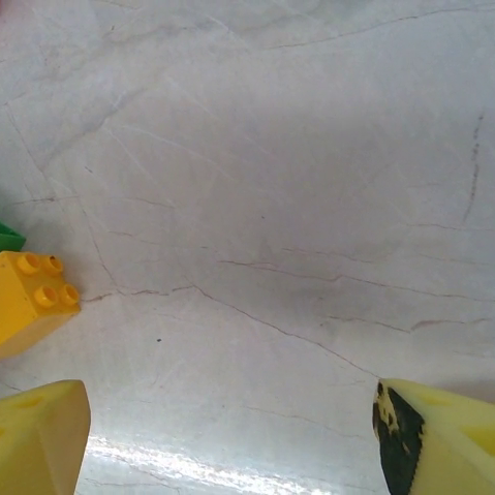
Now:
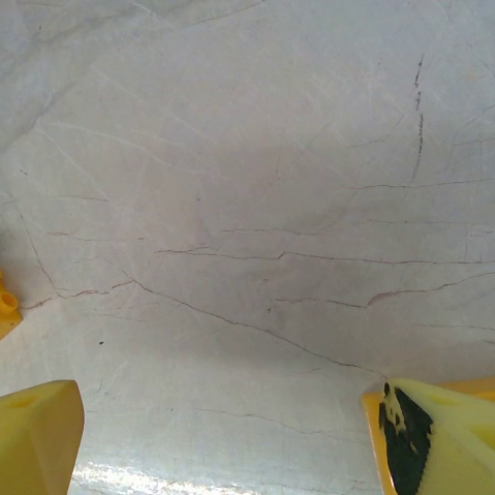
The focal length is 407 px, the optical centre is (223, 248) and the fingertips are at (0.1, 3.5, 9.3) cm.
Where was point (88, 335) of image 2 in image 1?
[146, 332]
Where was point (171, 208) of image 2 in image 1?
[235, 222]
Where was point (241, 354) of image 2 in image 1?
[292, 363]
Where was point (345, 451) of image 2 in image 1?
[377, 453]
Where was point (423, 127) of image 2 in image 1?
[477, 177]
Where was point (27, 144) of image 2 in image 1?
[93, 142]
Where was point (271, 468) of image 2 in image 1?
[311, 464]
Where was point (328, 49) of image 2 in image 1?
[397, 91]
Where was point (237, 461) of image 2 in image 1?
[281, 456]
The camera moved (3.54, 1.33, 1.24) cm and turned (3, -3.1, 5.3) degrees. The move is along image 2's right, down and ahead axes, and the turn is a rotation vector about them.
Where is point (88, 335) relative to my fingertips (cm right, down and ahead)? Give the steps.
In image 1: (146, 332)
Lens distortion: small
Without the rotation = (146, 332) rotated by (-3, 3.1, -5.3) degrees = (177, 359)
Shift in x = 177 − 88 = 89 px
Pixels from centre = 177 − 223 = -46 px
Depth = (focal length × move right − pixels from centre × move ahead) ÷ shift = (407 × 3.54 − (-46) × 1.24) ÷ 89 = (1440.78 − (-57.04)) ÷ 89 = 1497.82 ÷ 89 = 16.8 cm
Right of the camera = (x − centre x) × depth ÷ focal length = (88 − 223) × 16.8 ÷ 407 = -5.6 cm
Down from the camera = (y − centre y) × depth ÷ focal length = (335 − 248) × 16.8 ÷ 407 = 3.6 cm
Offset = (right, down, depth) − fingertips = (-5.6, 3.6, 16.8) − (0.1, 3.5, 9.3) = (-5.7, 0.1, 7.5) cm
Between the fingers? no
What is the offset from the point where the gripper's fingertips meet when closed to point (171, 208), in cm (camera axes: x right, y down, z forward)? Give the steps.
In image 1: (235, 222)
Lens distortion: small
Without the rotation = (235, 222) rotated by (-3, 3.1, -5.3) degrees = (256, 241)
Shift in x = 256 − 171 = 85 px
Pixels from centre = 256 − 223 = 33 px
Depth = (focal length × move right − pixels from centre × move ahead) ÷ shift = (407 × 3.54 − 33 × 1.24) ÷ 85 = (1440.78 − 40.92) ÷ 85 = 1399.86 ÷ 85 = 16.5 cm
Right of the camera = (x − centre x) × depth ÷ focal length = (171 − 223) × 16.5 ÷ 407 = -2.1 cm
Down from the camera = (y − centre y) × depth ÷ focal length = (208 − 248) × 16.5 ÷ 407 = -1.6 cm
Offset = (right, down, depth) − fingertips = (-2.1, -1.6, 16.5) − (0.1, 3.5, 9.3) = (-2.2, -5.1, 7.2) cm
Between the fingers? no
